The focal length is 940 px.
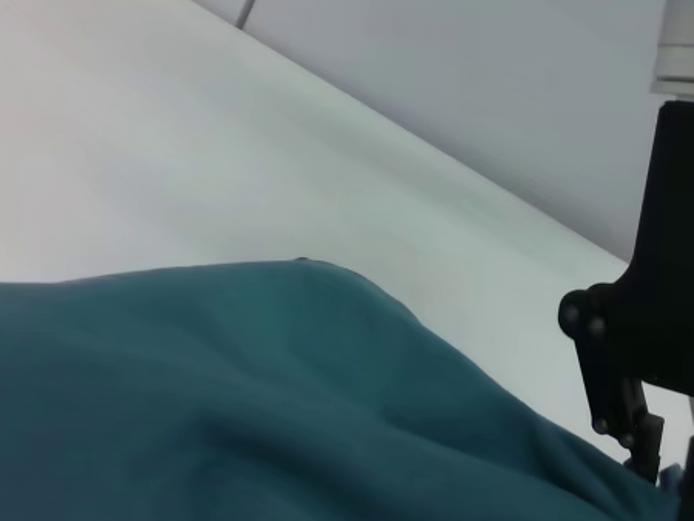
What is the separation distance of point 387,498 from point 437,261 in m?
0.283

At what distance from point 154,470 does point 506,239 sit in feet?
1.371

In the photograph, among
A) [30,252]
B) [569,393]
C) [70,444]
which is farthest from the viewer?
[569,393]

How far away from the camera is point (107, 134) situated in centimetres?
48.9

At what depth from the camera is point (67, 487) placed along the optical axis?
25.3 cm

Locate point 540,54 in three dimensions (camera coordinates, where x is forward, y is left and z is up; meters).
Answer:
(0.695, -0.144, 0.153)

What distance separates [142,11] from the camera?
0.674 meters

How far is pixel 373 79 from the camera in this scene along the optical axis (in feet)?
2.421

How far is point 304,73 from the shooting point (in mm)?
738

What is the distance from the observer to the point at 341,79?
0.745 metres

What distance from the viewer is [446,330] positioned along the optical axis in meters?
0.487

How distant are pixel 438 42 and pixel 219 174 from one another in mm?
271

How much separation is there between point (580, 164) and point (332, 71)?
207 mm

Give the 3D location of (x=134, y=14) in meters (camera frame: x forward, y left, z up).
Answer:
(0.661, 0.149, 0.174)

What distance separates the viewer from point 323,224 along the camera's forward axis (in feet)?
1.723

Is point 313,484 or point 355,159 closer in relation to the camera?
point 313,484

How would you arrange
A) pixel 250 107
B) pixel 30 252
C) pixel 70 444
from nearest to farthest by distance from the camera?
pixel 70 444 < pixel 30 252 < pixel 250 107

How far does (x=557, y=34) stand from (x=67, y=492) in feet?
1.773

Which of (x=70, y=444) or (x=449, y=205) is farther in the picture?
(x=449, y=205)

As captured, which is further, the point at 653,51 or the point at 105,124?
the point at 653,51

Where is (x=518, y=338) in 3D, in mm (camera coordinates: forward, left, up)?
(524, -96, -43)

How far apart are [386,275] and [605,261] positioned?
0.263 metres

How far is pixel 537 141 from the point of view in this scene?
2.369 ft
